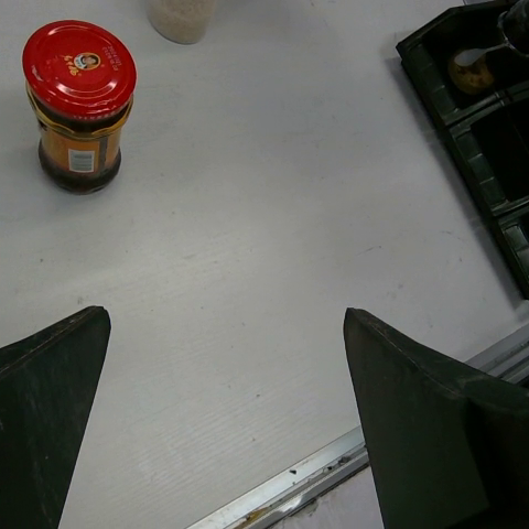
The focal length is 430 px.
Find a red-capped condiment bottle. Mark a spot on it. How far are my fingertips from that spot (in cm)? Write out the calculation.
Where the fingertips would meet: at (224, 317), depth ~ 14.9 cm
Red-capped condiment bottle: at (79, 71), depth ~ 25.9 cm
Ahead = object depth - fingertip depth = 25.9 - 14.9 = 11.0 cm
Right of the fingertips ~ -9.1 cm
Down from the fingertips ~ -13.6 cm
Total distance = sqrt(ahead**2 + right**2 + down**2) = sqrt(11.0**2 + (-9.1)**2 + (-13.6)**2) = 19.7 cm
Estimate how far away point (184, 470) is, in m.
0.354
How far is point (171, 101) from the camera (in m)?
0.429
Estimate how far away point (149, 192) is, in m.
0.399
